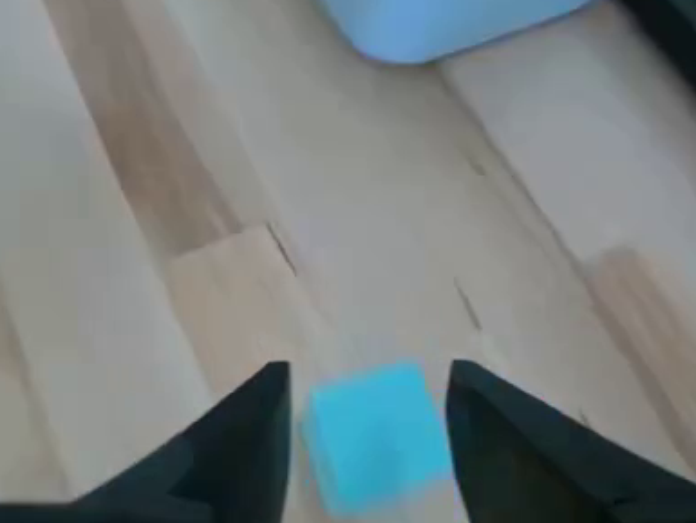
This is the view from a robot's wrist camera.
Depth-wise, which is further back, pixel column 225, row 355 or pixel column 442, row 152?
Pixel column 442, row 152
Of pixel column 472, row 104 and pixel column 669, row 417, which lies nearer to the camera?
Pixel column 669, row 417
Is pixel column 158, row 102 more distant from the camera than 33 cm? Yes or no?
No
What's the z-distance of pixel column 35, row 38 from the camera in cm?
21.0 cm
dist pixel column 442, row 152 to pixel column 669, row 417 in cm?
11.3 cm
